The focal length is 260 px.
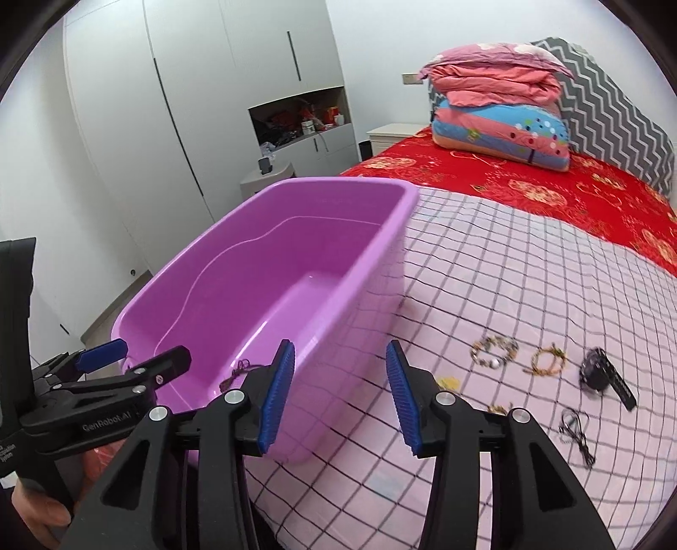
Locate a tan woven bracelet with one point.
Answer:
(548, 360)

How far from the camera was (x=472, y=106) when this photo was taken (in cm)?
76.0

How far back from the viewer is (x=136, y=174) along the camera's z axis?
3.275 ft

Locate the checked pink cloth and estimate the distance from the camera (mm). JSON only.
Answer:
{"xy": [487, 262], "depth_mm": 443}

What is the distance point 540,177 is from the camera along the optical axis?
28.10 inches

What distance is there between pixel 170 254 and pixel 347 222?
143.9 cm

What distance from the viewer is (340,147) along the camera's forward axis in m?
2.106

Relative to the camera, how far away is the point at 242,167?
1506mm

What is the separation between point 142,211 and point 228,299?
1.296 meters

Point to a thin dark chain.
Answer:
(575, 430)

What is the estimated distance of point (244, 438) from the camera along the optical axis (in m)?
0.066

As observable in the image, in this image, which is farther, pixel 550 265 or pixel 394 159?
pixel 394 159

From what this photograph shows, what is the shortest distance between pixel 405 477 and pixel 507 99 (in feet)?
3.989

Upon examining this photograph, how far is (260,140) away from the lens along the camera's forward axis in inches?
65.38

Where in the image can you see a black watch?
[604,373]

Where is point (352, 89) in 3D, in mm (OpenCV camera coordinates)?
(107, -1785, 1832)

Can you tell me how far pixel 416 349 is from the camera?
34.5 cm

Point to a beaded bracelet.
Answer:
(494,350)

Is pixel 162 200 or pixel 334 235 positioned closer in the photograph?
pixel 334 235

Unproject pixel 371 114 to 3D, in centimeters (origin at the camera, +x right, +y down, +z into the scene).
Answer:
(27.6, -154.9, 193.0)

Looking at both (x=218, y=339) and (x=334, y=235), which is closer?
(x=218, y=339)

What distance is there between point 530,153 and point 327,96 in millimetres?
1970
